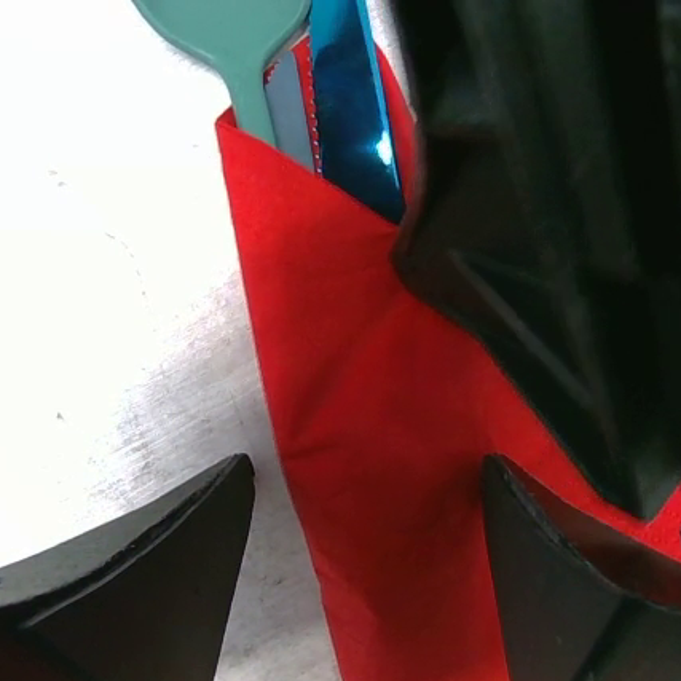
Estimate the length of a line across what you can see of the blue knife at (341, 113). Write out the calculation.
True size ≈ 1.7 cm
Edge pixels: (316, 118), (387, 105)
Size in pixels = √((387 − 316)² + (118 − 105)²) = 72 px
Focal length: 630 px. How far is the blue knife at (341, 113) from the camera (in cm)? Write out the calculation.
Depth = focal length × true size / size in pixels = 630 × 1.7 / 72 = 14.9 cm
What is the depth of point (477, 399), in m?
0.14
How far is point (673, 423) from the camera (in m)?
0.08
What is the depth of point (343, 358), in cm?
13.7
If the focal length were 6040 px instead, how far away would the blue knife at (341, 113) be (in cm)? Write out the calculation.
Depth = focal length × true size / size in pixels = 6040 × 1.7 / 72 = 142.6 cm
